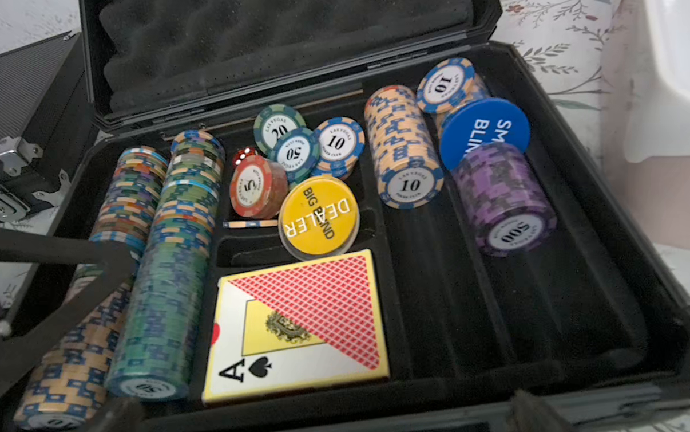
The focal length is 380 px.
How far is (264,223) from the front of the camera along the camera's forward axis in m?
0.241

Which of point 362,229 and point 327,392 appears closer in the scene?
point 327,392

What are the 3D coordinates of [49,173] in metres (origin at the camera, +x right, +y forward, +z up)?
(-0.257, 0.320, 0.034)

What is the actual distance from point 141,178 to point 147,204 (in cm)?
2.2

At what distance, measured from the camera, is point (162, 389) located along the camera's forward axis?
18.1 centimetres

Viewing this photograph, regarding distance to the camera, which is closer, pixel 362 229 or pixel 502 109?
pixel 502 109

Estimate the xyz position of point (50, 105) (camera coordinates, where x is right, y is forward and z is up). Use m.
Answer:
(-0.272, 0.337, 0.095)

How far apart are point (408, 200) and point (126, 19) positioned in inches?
11.01

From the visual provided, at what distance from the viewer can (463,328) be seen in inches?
7.46

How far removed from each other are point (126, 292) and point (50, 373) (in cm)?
5.1

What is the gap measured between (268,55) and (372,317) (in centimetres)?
20.6

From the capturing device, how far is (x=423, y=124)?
24.5 cm

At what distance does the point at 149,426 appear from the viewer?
164 mm

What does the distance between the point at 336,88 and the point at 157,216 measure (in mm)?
148

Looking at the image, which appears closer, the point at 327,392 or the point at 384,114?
the point at 327,392

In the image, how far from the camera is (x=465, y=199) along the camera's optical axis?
0.695 feet

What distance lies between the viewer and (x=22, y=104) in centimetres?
33.4

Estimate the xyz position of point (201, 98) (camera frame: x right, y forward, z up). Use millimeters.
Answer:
(-111, 288, 84)

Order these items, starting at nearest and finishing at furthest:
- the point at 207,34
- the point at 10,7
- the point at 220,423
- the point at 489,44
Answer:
the point at 220,423 < the point at 489,44 < the point at 207,34 < the point at 10,7

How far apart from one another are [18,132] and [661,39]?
17.12 inches

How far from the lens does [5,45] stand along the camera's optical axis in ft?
1.700

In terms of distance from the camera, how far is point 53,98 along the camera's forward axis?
343 millimetres

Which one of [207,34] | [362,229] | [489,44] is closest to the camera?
[362,229]
